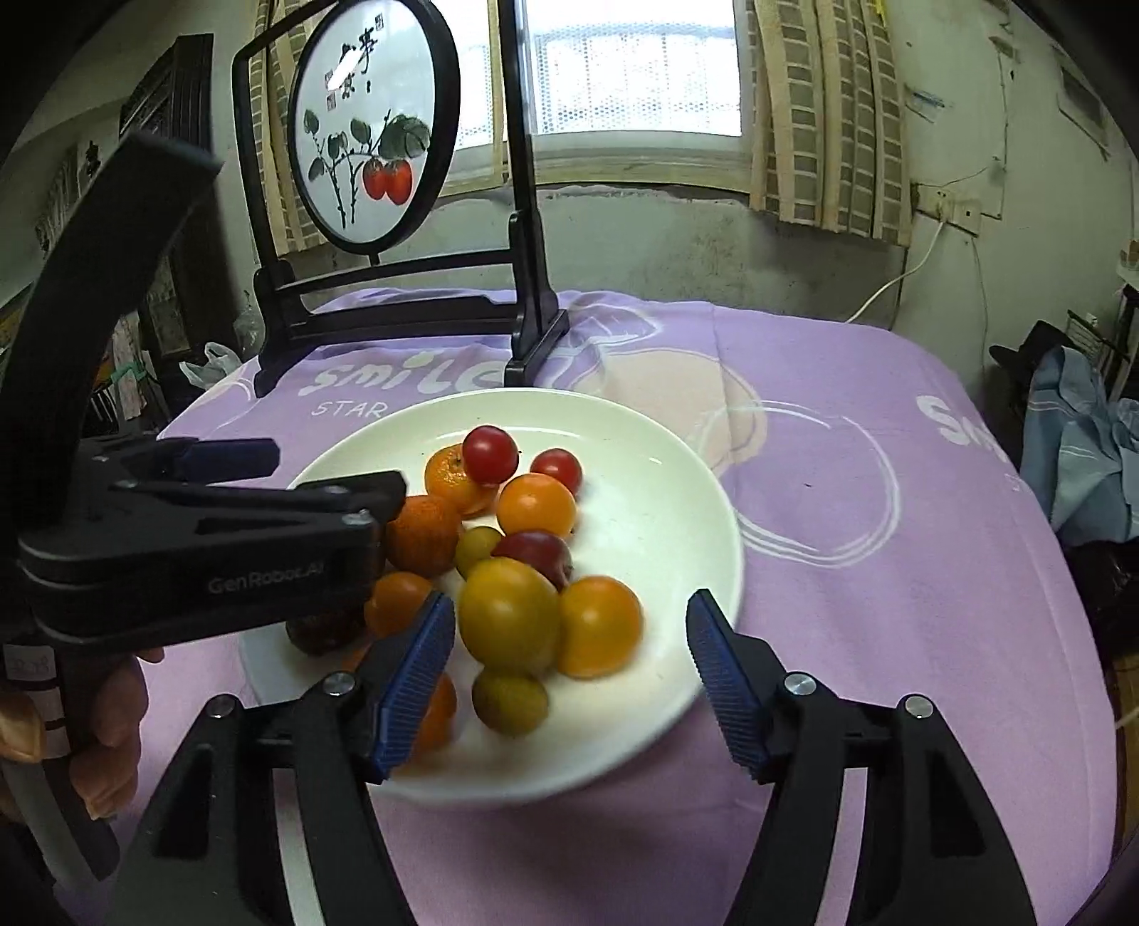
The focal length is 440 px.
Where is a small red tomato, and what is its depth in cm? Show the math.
Location: (559, 464)
Opposite edges: (538, 455), (582, 479)
Apparent size = √((582 - 538)² + (479 - 455)²) = 50 px
Real size ≈ 2.8 cm
Distance from the camera = focal length · real size / apparent size = 440 · 2.8 / 50 = 24.6 cm
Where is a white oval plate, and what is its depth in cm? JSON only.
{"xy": [658, 528], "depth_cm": 22.6}
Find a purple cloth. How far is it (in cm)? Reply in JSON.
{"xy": [907, 564], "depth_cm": 18.8}
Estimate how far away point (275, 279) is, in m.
0.403
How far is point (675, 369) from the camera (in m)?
0.344
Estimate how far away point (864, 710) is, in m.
0.069
